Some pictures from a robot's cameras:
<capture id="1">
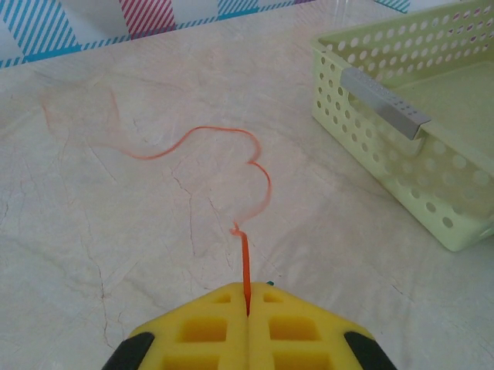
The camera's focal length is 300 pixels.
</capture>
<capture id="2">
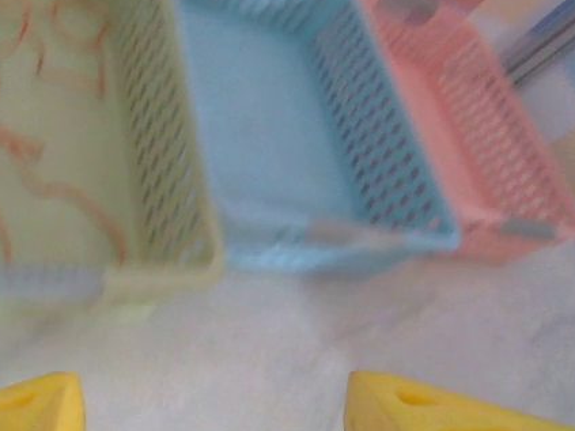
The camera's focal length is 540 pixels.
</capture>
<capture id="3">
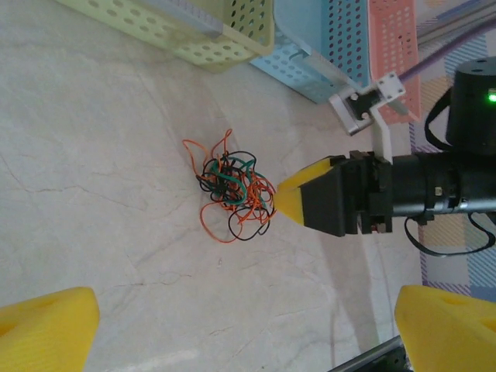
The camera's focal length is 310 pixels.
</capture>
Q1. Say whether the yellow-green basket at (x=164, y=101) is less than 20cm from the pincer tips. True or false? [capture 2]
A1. false

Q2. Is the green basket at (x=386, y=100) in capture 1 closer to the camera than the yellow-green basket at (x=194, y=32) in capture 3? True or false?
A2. true

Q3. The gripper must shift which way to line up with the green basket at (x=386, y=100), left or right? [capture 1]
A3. right

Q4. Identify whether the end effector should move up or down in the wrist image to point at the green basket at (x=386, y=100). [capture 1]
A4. up

